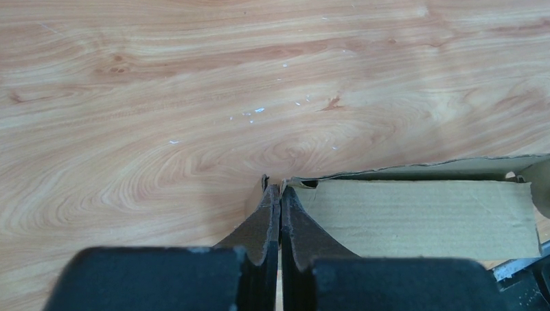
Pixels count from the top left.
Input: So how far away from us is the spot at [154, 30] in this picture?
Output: I'd say 0.264 meters.
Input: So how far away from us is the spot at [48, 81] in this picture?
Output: I'd say 0.234 meters.
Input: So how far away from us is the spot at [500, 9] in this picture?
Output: I'd say 0.382 meters.
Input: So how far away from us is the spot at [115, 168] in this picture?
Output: I'd say 0.232 meters.
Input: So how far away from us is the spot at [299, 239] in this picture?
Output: I'd say 0.083 meters.
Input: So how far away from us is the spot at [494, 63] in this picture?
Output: I'd say 0.358 meters.
